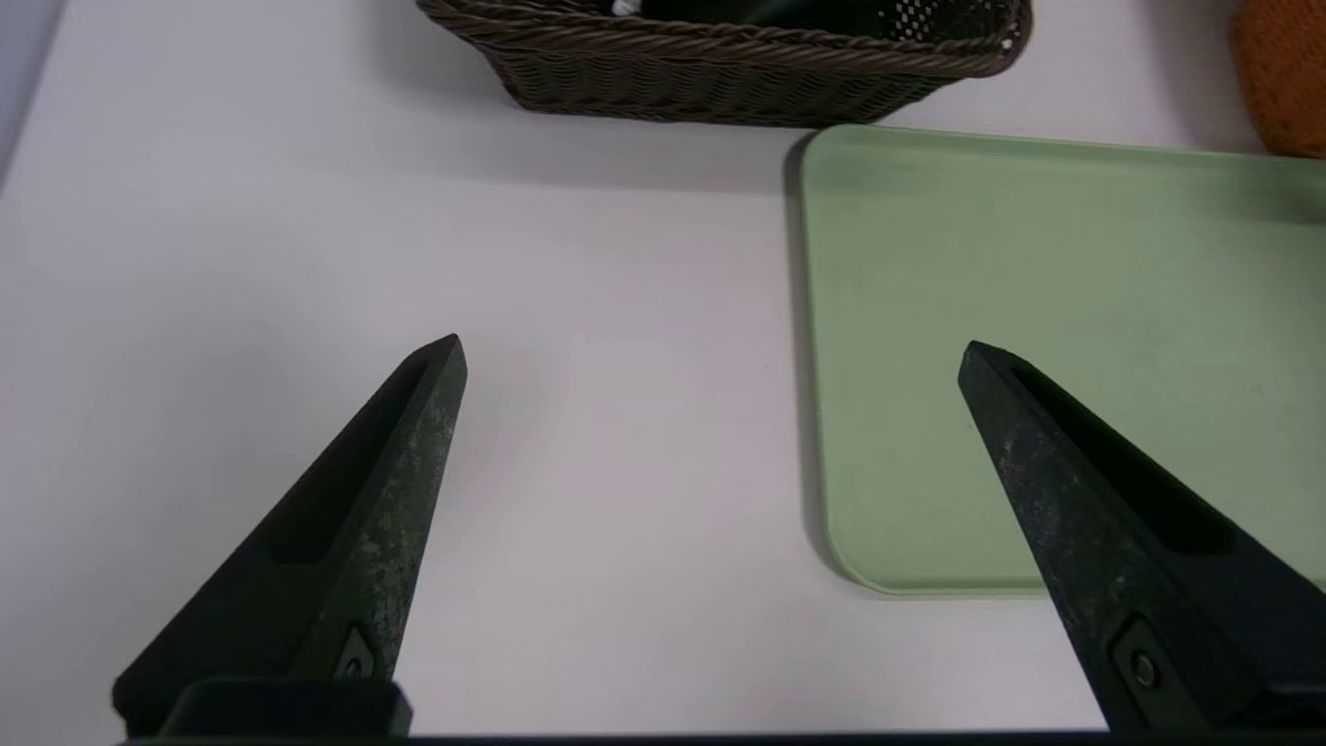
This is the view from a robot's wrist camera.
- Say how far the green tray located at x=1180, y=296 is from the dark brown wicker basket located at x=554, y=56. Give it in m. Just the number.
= 0.385
